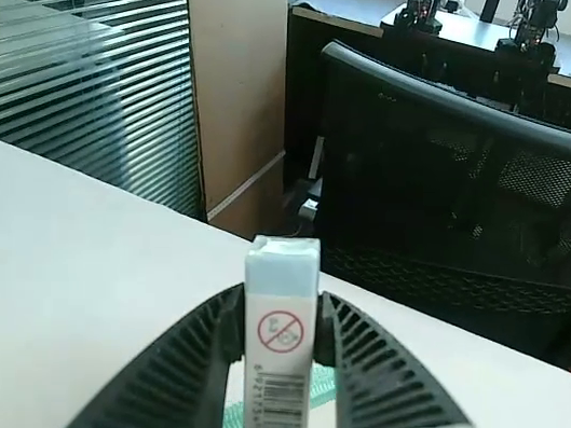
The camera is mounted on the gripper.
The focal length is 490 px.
Measured from the camera, the surface at 35,216 is 51.2 cm away.
From the viewpoint of this photo, the surface at 290,329 is 12.6 cm away.
The photo places the surface at 184,13 at a depth of 110.6 cm.
The range from the camera to the surface at 100,345 is 39.9 cm.
By my estimate, the surface at 369,346 is 10.7 cm from the camera.
From the camera's viewpoint, the closer of the surface at 17,372 and the surface at 114,399 is the surface at 114,399.
The straight-line distance between the surface at 35,216 and the surface at 100,345 is 18.7 cm.
